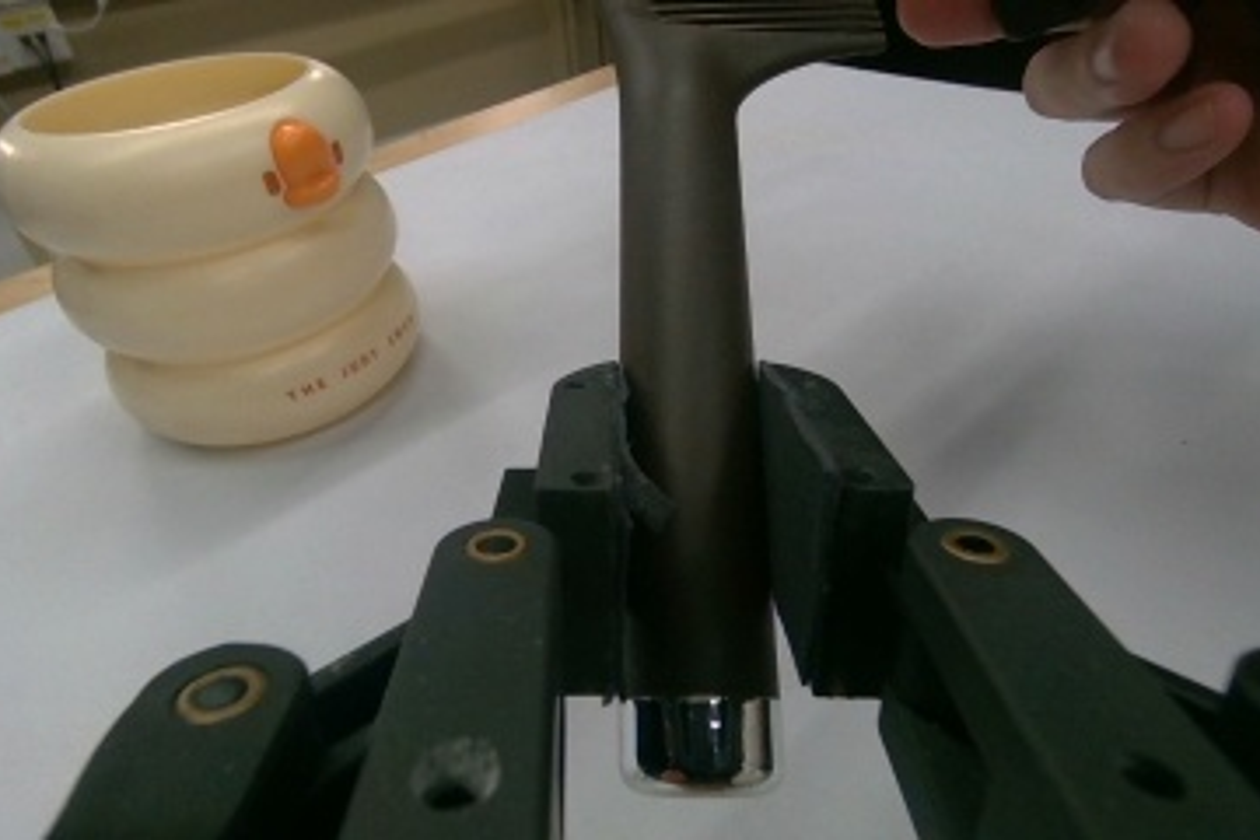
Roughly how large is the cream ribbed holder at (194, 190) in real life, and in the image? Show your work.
True span ≈ 12.8 cm
Opposite edges: (158, 67), (255, 443)
Span in the image = √((255 - 158)² + (443 - 67)²) = 388 px
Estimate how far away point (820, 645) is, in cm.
7.6
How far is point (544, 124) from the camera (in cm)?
47.5
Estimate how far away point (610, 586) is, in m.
0.072
